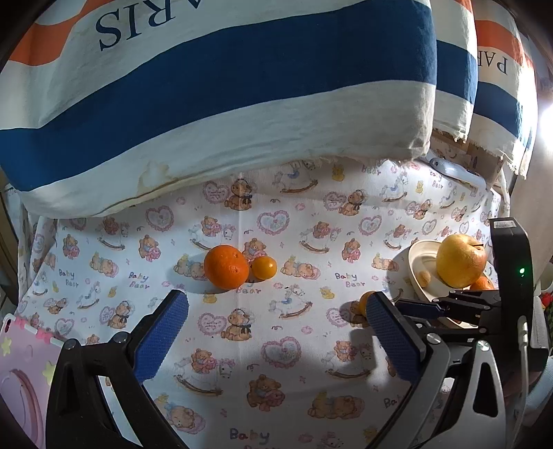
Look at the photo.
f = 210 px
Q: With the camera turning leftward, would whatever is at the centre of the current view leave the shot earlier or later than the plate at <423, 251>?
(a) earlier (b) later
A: (b)
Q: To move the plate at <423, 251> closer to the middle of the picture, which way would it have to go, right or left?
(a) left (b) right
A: (a)
